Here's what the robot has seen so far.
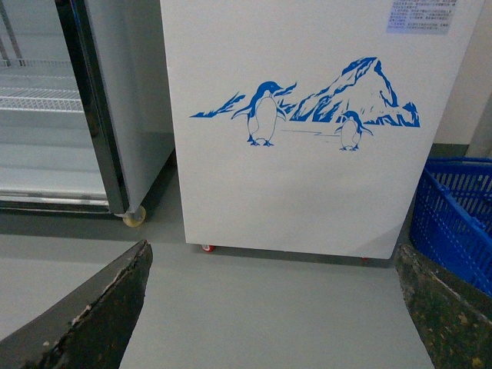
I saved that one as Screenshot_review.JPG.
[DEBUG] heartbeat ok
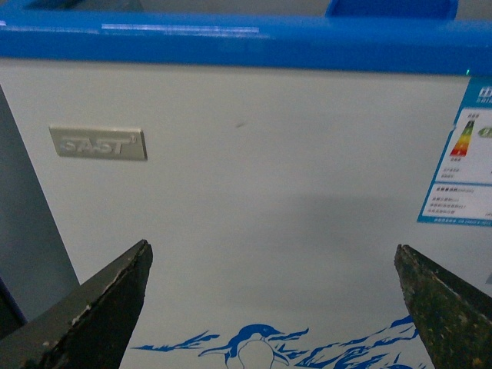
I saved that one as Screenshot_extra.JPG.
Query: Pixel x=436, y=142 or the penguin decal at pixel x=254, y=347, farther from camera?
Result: the penguin decal at pixel x=254, y=347
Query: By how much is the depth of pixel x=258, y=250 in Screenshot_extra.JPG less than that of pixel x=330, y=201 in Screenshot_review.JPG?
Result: 36.8 centimetres
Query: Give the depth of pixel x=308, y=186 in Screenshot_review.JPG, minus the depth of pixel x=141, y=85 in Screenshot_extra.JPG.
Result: 41.5 centimetres
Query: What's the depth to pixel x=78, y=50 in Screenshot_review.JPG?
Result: approximately 52.8 centimetres
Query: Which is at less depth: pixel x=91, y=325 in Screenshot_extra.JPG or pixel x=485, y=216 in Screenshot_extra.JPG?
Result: pixel x=91, y=325 in Screenshot_extra.JPG
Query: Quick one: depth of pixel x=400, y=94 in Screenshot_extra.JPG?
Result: approximately 19.4 centimetres
